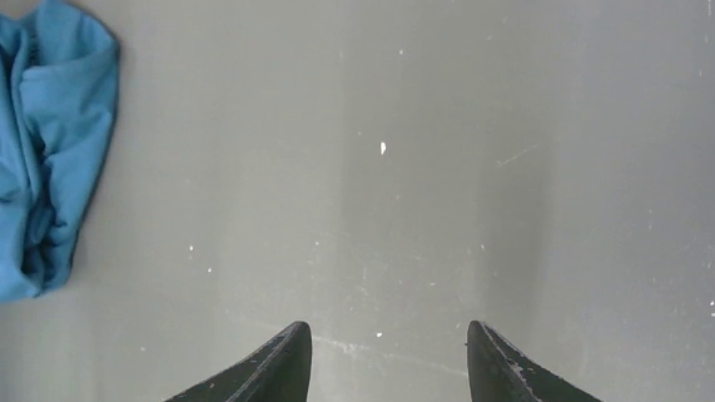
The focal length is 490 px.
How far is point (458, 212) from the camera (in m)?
0.263
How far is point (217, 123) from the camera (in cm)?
31.6
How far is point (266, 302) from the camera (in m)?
0.316
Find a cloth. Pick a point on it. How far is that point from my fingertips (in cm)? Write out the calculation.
Where the fingertips would meet: pixel (388, 331), depth ≈ 14.9 cm
Cloth: pixel (59, 54), depth ≈ 34.2 cm
Forward = object depth − fingertip depth = 34.2 − 14.9 = 19.3 cm
Right of the fingertips ≈ -23.7 cm
Down from the fingertips ≈ -16.8 cm
Straight-line distance = √(forward² + right² + down²) = √(19.3² + (-23.7)² + (-16.8)²) = 34.9 cm
